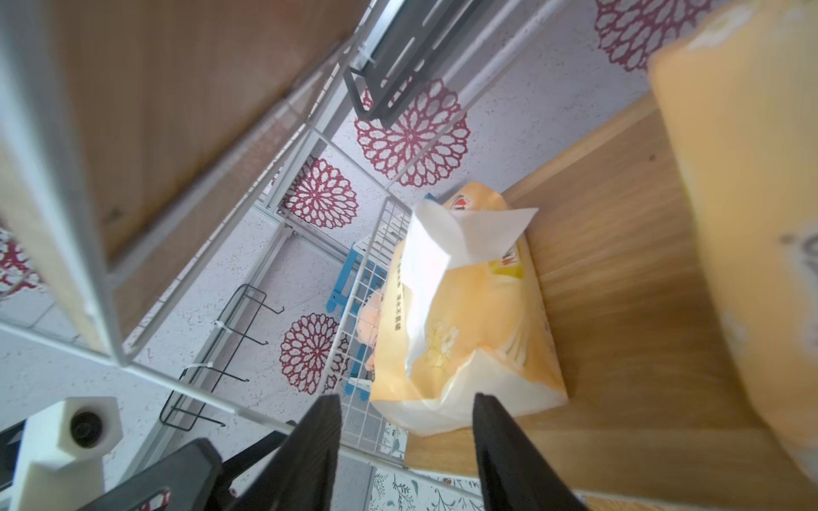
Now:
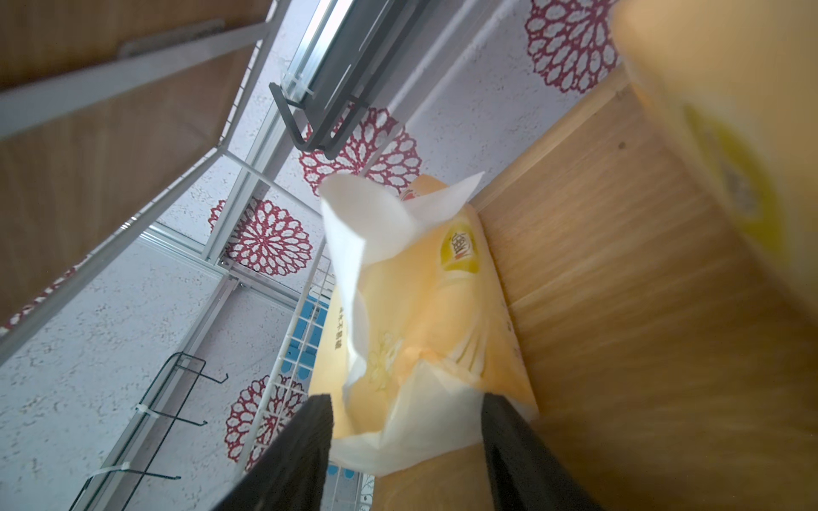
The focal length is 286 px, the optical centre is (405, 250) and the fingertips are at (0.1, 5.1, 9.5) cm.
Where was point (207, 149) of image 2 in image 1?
[299, 125]
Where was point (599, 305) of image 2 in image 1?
[605, 286]
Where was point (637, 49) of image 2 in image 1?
[663, 104]
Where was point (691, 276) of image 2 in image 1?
[675, 273]
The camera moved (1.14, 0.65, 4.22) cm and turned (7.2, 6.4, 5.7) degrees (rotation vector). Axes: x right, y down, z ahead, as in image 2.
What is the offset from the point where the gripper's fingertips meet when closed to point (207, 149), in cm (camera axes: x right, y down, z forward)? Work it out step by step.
Match in image 1: (299, 125)
Lens distortion: small
With the camera's turn undone = (299, 125) rotated by (-7.2, -6.4, -5.7) degrees = (256, 173)
Shift in x = 256 - 207 = 49 px
Pixels from centre = 256 - 405 = -149 px
Depth = (focal length * move right - pixels from centre * move ahead) / shift = (286 * 1.14 - (-149) * 4.22) / 49 = (326.04 - (-628.78)) / 49 = 954.82 / 49 = 19.5 cm
Right of the camera ~ -13.5 cm
Down from the camera ~ -6.5 cm
Offset = (right, down, depth) - fingertips = (-13.5, -6.5, 19.5) - (0.1, 5.1, 9.5) = (-13.6, -11.6, 10.0) cm
Between the fingers? no
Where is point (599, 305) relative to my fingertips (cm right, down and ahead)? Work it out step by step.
Match in image 1: (605, 286)
Lens distortion: small
With the camera's turn undone = (605, 286) rotated by (-7.2, -6.4, -5.7) degrees = (568, 302)
Shift in x = 568 - 599 = -31 px
Pixels from centre = 568 - 405 = 163 px
Depth = (focal length * move right - pixels from centre * move ahead) / shift = (286 * 1.14 - 163 * 4.22) / (-31) = (326.04 - 687.86) / (-31) = -361.82 / (-31) = 11.7 cm
Right of the camera ~ 7.9 cm
Down from the camera ~ 2.1 cm
Offset = (right, down, depth) - fingertips = (7.9, 2.1, 11.7) - (0.1, 5.1, 9.5) = (7.8, -3.0, 2.2) cm
Between the fingers? no
